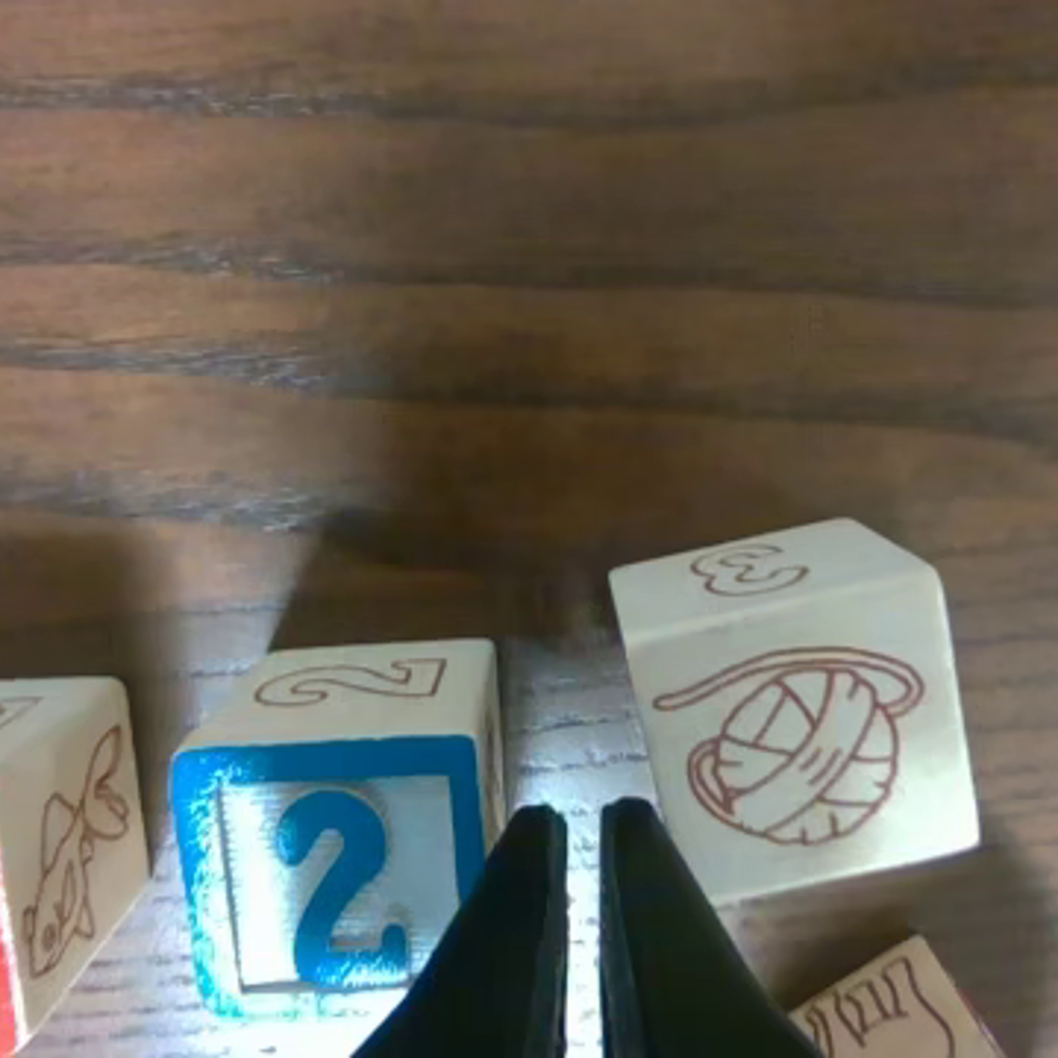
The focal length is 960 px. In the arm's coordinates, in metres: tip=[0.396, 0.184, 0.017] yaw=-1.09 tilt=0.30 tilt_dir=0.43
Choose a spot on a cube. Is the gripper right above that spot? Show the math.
Cube: pixel (786, 627)
Going straight down, the gripper lands at: (567, 769)
Offset right in the picture ≈ 0.019 m
Offset up in the picture ≈ 0.026 m
Picture right, in the arm's axes = (cos(yaw), sin(yaw)) = (cos(-1.09), sin(-1.09)) = (0.462, -0.887)
Picture up, in the arm's axes = (-sin(yaw), cos(yaw)) = (0.887, 0.462)
Move = offset right * picture right + offset up * picture up = 0.019 * (0.462, -0.887) + 0.026 * (0.887, 0.462) = (0.032, -0.005) m
Target = tip + move = (0.396, 0.184) + (0.032, -0.005) = (0.428, 0.179) m
Distance to move = sqrt(0.032^2 + (-0.005)^2) = 0.032 m
Lined up (within 0.02 m)? 0.032 >= 0.02, so no
